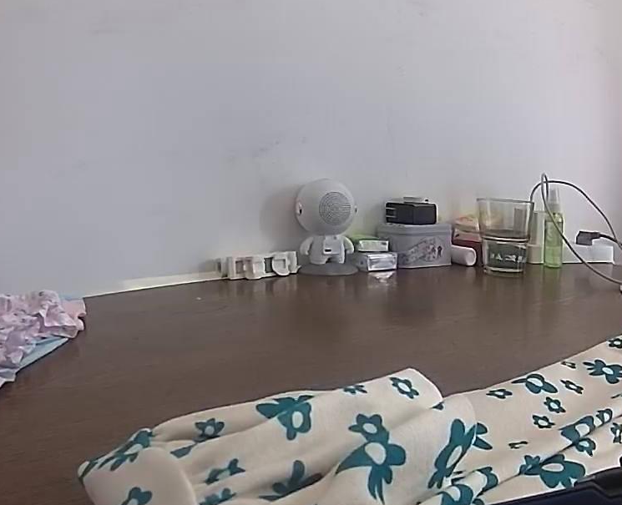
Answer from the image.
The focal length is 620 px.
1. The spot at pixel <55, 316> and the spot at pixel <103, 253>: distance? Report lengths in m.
Just about 0.251 meters.
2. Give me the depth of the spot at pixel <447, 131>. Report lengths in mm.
About 1036 millimeters.
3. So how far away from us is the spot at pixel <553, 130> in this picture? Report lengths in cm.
Maybe 117.0 centimeters.
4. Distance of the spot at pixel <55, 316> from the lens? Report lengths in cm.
53.6 centimeters, roughly.
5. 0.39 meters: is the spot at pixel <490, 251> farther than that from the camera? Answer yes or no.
Yes.
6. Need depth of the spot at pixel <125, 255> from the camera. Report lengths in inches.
That's 31.2 inches.
